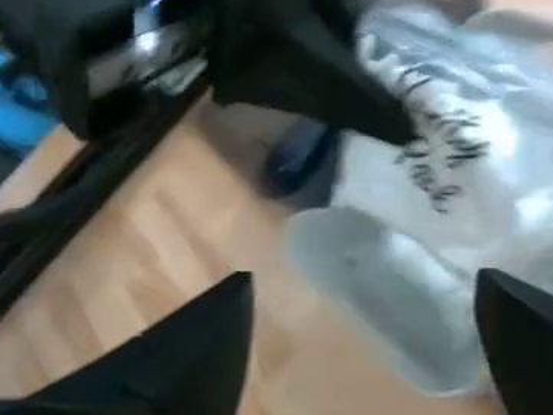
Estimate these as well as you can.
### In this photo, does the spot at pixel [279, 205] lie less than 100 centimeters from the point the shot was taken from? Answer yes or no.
Yes.

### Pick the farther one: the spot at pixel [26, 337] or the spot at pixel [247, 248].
spot at pixel [26, 337]

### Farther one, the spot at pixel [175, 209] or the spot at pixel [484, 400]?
spot at pixel [175, 209]

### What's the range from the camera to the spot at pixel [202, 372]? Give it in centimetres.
7.5

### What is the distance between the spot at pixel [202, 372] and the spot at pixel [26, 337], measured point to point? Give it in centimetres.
49.9

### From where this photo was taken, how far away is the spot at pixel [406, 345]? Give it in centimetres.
27.6

